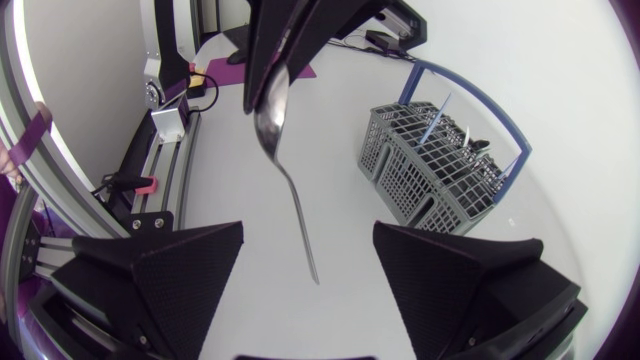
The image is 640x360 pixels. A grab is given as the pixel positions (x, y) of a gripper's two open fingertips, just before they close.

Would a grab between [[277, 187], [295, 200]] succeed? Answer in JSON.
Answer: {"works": true}

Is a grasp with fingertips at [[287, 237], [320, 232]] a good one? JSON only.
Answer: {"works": true}

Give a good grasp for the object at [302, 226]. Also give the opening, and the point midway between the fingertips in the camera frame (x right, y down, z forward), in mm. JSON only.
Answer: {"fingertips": [[282, 225], [319, 214]], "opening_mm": 57, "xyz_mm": [-15, 75, 326]}

